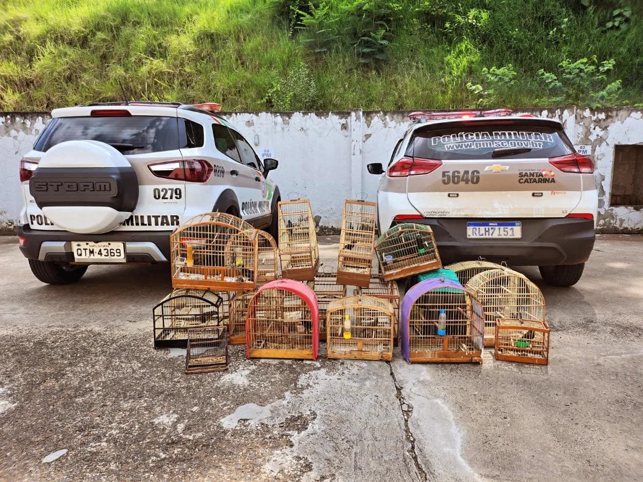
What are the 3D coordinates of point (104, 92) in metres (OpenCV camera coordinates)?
(-5.36, -3.66, 10.61)

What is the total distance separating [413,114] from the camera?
19.0 ft

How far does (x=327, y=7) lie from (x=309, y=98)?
13.8ft

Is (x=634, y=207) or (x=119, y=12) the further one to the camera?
(x=119, y=12)

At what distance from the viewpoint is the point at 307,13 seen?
1281cm

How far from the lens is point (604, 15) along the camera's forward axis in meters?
12.6

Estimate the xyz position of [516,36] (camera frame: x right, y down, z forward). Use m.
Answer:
(5.33, -5.60, 11.77)

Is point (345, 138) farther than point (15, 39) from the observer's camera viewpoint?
No

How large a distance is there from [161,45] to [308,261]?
36.6ft

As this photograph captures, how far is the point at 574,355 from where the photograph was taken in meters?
2.95

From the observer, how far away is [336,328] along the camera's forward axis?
317cm

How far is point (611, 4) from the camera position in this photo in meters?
12.8

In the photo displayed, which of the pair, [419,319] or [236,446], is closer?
[236,446]

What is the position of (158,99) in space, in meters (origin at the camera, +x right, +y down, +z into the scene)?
(-4.06, -3.52, 10.69)

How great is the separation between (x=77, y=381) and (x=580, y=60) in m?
11.6

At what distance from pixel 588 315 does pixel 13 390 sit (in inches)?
169

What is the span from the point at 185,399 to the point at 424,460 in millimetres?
1318

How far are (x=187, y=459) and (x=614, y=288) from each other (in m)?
4.54

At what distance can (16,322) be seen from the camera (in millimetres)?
3582

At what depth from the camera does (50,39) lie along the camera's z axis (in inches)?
482

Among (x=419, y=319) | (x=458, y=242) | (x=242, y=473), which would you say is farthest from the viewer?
(x=458, y=242)

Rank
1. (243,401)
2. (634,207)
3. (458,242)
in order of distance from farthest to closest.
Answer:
(634,207)
(458,242)
(243,401)

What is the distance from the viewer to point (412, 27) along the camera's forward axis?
1212cm
